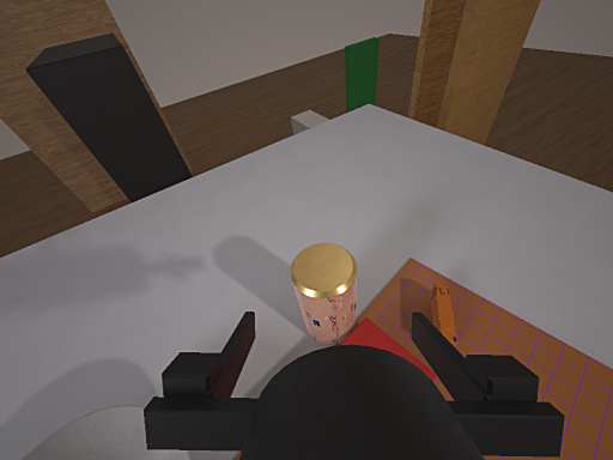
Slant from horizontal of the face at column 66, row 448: 60 deg
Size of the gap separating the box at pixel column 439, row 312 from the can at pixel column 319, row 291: 9.2 cm
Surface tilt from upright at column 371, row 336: 90 deg
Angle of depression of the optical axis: 46 deg
